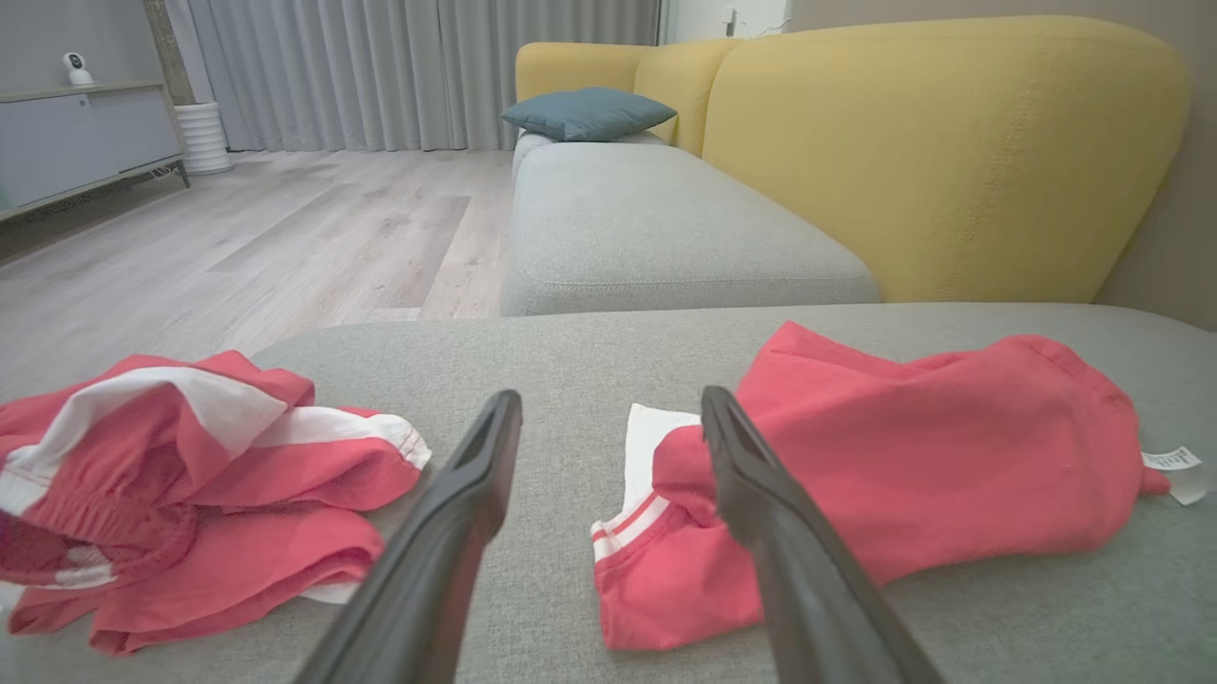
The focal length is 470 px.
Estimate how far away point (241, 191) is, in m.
2.27
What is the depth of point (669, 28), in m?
2.92
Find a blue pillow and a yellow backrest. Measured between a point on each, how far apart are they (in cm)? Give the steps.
Blue pillow: at (589, 113), depth ~ 157.2 cm
Yellow backrest: at (932, 161), depth ~ 63.9 cm
Offset in the image plane ~ 77.2 cm
Depth offset = 157.2 - 63.9 = 93.3 cm
Distance = sqrt(offset in the image plane**2 + depth offset**2) = sqrt(77.2**2 + 93.3**2) = 121.1 cm
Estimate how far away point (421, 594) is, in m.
0.06
